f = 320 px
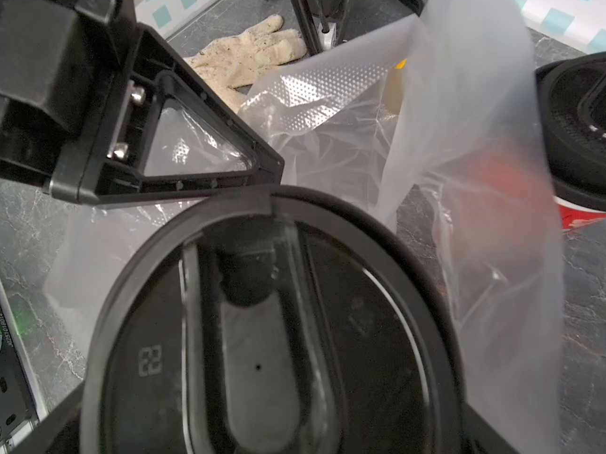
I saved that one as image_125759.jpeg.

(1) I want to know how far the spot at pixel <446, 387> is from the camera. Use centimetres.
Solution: 7 cm
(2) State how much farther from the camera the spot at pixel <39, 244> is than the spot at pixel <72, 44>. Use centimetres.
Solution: 29 cm
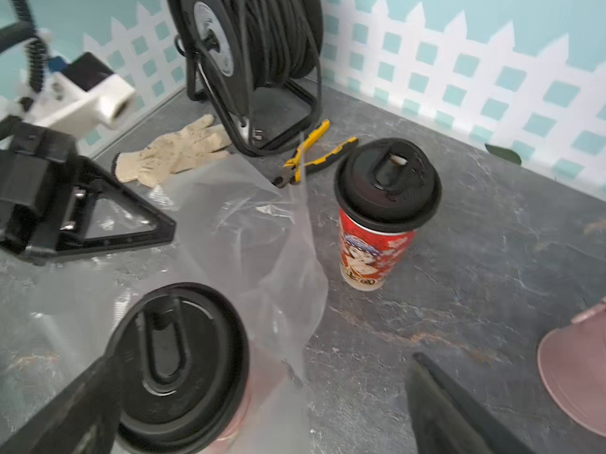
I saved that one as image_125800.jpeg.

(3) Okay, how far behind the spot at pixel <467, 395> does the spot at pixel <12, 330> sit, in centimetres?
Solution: 31 cm
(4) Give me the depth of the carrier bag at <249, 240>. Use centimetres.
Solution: 46 cm
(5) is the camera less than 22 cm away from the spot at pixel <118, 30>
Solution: no
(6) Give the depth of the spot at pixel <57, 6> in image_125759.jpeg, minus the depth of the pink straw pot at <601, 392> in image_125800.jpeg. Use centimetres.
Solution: -23 cm
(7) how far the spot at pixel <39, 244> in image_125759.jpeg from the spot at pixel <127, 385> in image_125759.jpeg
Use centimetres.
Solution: 43 cm
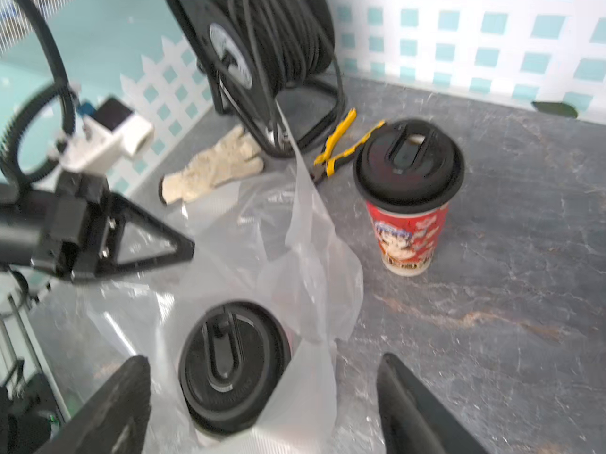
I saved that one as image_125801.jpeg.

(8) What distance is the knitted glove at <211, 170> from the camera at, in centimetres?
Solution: 59 cm
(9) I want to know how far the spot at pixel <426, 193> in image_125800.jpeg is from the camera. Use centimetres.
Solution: 27 cm
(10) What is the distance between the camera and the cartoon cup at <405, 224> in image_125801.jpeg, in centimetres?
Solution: 30 cm
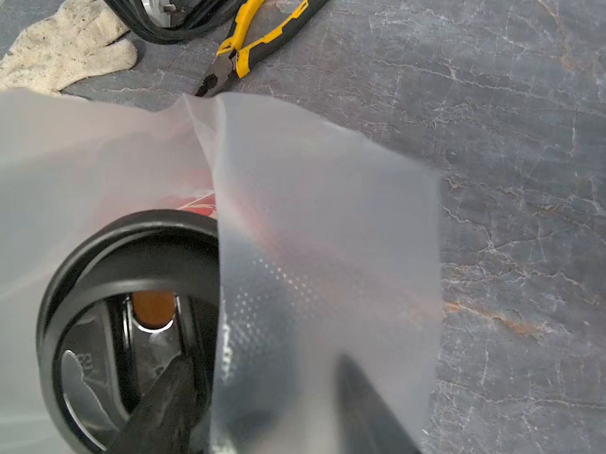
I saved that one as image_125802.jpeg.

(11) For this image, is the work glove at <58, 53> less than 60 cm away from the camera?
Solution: yes
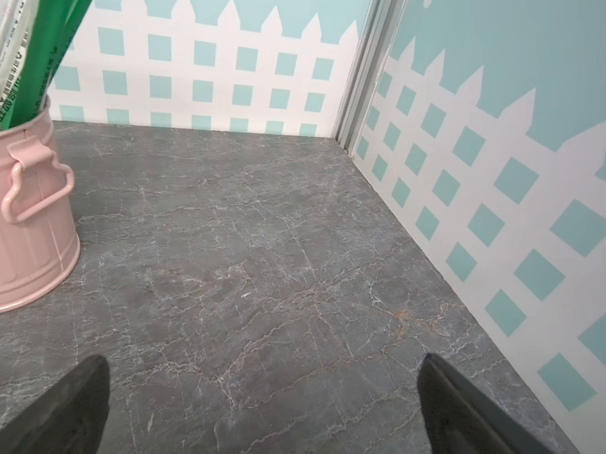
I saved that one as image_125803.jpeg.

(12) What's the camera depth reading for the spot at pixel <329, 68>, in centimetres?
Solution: 49 cm
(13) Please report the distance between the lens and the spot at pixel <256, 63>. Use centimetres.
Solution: 46 cm
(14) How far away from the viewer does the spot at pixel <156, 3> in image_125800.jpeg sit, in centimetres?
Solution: 58 cm
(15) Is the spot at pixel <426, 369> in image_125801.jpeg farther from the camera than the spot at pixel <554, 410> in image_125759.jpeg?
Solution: yes
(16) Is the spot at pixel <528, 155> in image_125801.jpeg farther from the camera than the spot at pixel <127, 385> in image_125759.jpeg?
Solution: yes
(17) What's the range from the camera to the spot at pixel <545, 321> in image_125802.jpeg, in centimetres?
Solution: 26 cm
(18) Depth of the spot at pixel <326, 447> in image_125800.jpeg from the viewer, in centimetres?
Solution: 34 cm
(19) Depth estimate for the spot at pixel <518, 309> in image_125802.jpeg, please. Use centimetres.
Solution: 26 cm
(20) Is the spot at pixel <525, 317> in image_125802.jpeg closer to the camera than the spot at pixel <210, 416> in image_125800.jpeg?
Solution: no
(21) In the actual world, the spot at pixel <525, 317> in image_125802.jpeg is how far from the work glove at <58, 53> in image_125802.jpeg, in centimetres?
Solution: 51 cm
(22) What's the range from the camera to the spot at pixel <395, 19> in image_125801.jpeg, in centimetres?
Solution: 53 cm
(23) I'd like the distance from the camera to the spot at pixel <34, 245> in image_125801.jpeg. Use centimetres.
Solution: 19 cm
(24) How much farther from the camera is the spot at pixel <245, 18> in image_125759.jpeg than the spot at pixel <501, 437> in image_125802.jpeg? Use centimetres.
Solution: 23 cm
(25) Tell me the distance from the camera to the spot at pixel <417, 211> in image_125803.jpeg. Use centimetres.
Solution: 43 cm
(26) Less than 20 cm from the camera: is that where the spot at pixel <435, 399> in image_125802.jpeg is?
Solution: no
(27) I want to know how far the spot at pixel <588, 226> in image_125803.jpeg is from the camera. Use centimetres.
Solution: 26 cm
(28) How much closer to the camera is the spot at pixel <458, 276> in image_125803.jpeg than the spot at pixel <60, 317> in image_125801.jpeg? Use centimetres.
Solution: 14 cm
